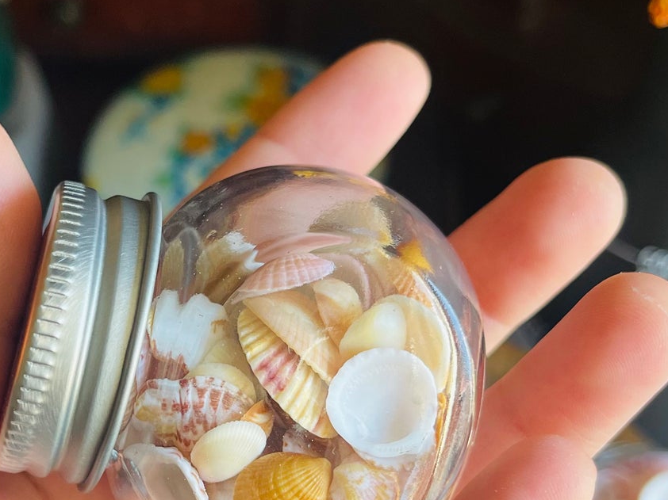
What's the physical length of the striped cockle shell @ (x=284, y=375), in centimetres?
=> about 2.4 cm
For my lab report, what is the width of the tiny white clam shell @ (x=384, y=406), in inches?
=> about 0.7 in
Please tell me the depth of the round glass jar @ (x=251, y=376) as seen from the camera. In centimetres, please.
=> about 23.1 cm
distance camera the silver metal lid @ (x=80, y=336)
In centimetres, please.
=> about 21.9 cm
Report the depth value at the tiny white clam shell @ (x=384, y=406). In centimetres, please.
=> about 23.2 cm
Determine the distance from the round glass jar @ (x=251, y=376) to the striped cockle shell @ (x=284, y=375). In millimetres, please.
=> about 5 mm
